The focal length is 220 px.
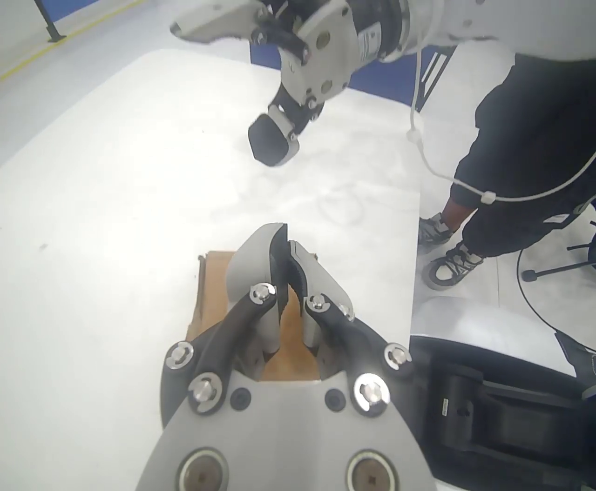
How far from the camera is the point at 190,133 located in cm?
34.0

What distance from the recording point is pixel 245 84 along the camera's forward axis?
41.1 cm

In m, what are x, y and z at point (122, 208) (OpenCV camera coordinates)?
(-0.209, -0.046, 0.270)

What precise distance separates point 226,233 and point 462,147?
71.93 inches

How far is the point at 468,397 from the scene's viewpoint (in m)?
0.558

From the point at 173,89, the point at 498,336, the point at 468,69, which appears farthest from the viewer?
the point at 468,69

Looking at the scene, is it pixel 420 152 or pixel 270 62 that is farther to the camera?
pixel 270 62

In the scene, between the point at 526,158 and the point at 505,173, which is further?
the point at 505,173

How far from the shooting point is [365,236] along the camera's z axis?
0.274 metres

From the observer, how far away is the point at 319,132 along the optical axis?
1.179 feet

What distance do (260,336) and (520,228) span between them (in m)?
0.846

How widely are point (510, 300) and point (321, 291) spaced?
1403 millimetres

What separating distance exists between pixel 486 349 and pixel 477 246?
15.61 inches

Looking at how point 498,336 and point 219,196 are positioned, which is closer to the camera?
point 219,196

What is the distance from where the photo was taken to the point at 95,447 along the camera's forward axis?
0.539 ft

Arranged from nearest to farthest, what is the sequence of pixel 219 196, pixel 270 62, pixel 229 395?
1. pixel 229 395
2. pixel 219 196
3. pixel 270 62

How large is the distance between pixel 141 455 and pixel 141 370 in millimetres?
66

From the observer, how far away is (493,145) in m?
0.582

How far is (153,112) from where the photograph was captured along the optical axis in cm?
35.7

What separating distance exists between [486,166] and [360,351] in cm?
82.2

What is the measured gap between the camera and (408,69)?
1.373ft

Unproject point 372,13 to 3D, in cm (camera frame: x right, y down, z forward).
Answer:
(5.9, -16.5, 14.5)

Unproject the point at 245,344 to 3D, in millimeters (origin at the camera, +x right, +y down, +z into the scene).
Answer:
(-15, 35, 77)
